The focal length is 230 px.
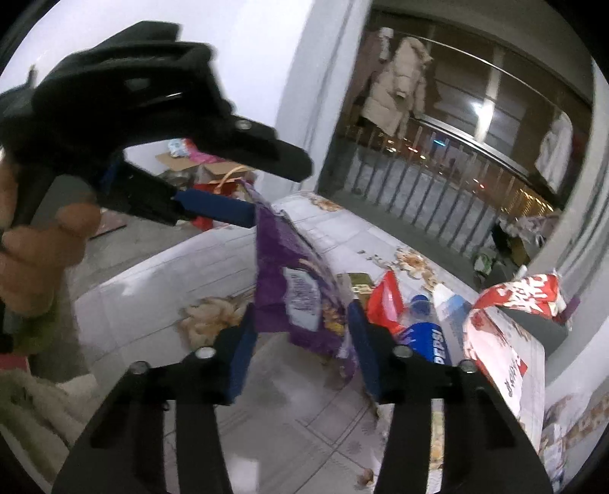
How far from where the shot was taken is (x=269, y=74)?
3.536 ft

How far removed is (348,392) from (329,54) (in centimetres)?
161.1

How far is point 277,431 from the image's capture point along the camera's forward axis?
14.8 cm

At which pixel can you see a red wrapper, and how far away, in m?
(386, 300), 0.257 m

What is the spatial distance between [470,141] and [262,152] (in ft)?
8.252

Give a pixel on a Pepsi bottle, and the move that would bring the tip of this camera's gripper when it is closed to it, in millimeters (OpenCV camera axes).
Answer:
[426,334], offset (119, 45, 65)

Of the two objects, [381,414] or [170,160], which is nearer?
[381,414]

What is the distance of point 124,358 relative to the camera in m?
0.153

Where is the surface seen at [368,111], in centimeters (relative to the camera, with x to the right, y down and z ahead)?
(52.7, -111.0, 157.7)

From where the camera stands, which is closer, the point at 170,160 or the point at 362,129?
the point at 170,160

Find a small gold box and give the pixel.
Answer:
(358, 283)

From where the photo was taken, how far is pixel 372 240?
48.8 centimetres

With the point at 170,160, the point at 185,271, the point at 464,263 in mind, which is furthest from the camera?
the point at 464,263

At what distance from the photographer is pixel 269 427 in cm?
15.0

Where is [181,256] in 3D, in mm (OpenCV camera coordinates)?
(-167, 8, 295)

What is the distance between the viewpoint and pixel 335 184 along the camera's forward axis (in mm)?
2767

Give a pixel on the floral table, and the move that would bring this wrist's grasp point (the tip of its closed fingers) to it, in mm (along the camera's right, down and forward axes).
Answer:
(183, 274), offset (-151, -7, 140)

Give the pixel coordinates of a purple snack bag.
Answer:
(289, 274)

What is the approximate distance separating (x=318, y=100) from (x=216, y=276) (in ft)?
4.539

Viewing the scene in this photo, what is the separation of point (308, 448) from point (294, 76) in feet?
4.789

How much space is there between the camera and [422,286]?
1.267 ft

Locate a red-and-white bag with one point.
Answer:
[492, 348]

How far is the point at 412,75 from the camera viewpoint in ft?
4.265
